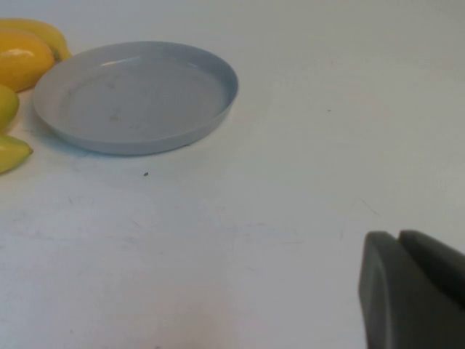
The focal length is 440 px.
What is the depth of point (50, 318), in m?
0.262
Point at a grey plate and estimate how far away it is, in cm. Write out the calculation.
Pixel: (139, 95)
Edge pixels: (33, 107), (237, 90)
Apparent size = sqrt((237 - 33)^2 + (107 - 90)^2) = 205 px
Real size ≈ 19.0 cm
Depth = focal length * real size / apparent size = 440 * 19.0 / 205 = 40.8 cm
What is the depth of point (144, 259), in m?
0.295
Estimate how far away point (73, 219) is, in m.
0.321
